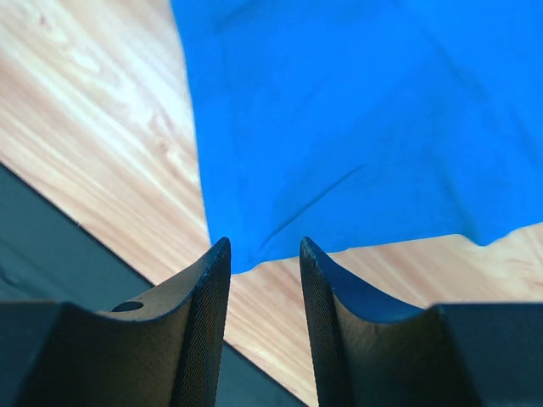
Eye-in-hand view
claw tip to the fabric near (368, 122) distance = 9.2 cm
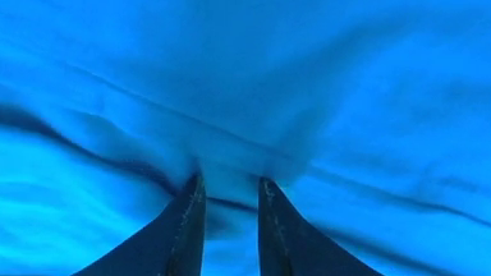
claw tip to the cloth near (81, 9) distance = 6.6 cm
